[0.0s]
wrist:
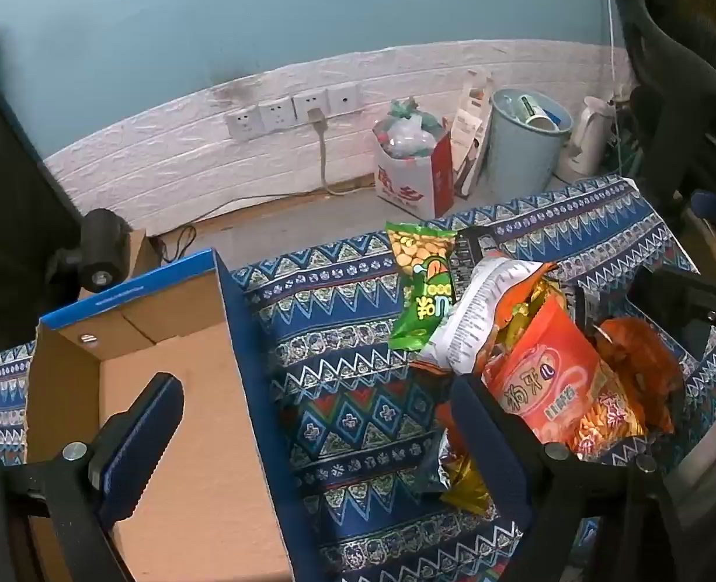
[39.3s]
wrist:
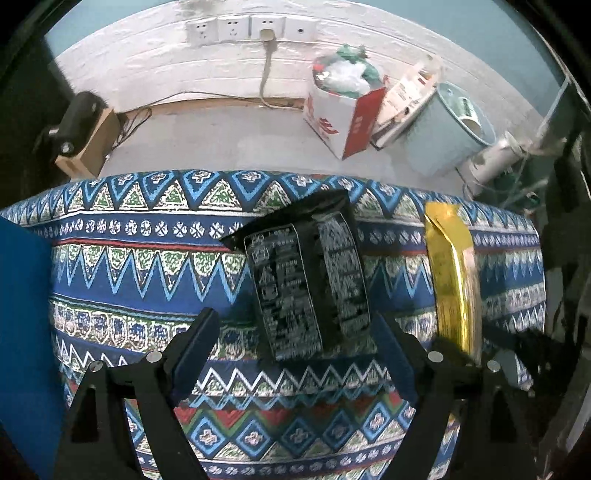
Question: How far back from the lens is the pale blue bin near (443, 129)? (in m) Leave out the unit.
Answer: 0.457

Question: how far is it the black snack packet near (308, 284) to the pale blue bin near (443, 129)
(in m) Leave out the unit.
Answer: 0.624

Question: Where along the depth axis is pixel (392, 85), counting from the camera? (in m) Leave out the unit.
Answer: 0.500

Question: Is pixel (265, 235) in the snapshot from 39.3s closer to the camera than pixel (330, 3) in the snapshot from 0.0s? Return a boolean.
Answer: True

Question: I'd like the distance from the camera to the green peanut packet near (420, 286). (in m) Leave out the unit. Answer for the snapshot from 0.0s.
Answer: 0.346

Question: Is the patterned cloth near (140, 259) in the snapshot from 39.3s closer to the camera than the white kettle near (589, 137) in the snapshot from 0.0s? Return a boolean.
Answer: True

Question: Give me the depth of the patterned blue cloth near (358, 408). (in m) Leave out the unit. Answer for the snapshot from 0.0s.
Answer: 0.323

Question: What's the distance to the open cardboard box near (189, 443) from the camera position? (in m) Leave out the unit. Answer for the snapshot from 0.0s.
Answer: 0.315

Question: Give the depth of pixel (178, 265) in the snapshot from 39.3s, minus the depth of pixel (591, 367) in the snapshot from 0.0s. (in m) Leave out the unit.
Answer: -0.117

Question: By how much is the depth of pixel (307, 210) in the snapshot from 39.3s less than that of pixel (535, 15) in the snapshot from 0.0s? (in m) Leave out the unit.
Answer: 0.565

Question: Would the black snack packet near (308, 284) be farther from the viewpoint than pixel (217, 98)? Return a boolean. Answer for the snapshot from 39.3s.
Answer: False

